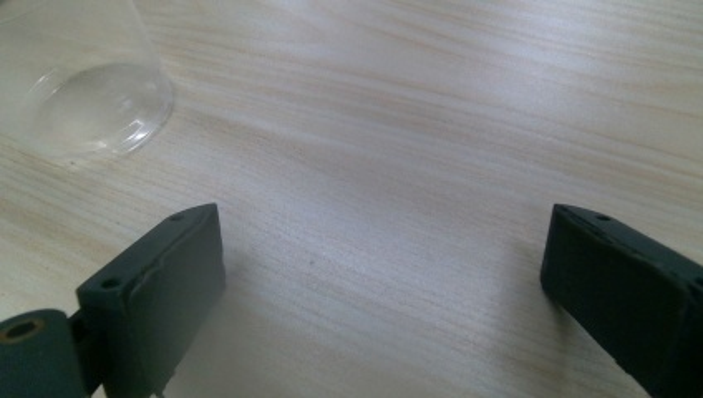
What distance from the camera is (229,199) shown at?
0.403ft

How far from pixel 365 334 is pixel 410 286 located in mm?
19

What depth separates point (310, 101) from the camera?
141 mm

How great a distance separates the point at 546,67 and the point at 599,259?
104mm

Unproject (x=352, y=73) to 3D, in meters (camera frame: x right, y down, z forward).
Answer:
(0.001, -0.051, 0.147)

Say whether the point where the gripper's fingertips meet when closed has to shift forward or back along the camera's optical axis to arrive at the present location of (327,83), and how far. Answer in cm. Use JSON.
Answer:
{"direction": "forward", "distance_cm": 3.2}

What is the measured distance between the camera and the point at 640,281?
0.211 feet

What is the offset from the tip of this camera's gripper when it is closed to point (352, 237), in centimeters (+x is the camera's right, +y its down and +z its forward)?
(-0.8, 0.6, 0.4)

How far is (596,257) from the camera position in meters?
0.07

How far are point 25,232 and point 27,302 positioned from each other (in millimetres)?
25

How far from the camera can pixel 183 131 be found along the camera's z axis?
0.445ft

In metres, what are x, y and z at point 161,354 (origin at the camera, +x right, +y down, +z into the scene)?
(-0.035, 0.029, 0.066)

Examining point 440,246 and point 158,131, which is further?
point 158,131

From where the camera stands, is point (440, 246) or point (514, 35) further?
point (514, 35)

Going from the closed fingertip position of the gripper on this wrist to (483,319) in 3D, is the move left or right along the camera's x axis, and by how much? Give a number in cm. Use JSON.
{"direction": "right", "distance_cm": 3.0}

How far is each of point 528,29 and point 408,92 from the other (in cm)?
6.5

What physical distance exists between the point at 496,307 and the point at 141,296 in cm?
9.2

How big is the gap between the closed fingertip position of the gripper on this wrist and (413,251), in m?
0.01

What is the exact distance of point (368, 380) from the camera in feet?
0.32

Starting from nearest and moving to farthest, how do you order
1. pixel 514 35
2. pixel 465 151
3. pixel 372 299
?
pixel 372 299 → pixel 465 151 → pixel 514 35

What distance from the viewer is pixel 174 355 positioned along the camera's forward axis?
0.07 metres

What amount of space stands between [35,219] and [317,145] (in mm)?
99

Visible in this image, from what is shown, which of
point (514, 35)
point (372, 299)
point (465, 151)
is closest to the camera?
point (372, 299)

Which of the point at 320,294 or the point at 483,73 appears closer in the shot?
the point at 320,294

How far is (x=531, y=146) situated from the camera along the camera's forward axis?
0.13 meters

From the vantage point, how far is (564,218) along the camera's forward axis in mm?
82

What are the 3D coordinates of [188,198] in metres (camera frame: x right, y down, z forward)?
(-0.056, 0.000, 0.124)
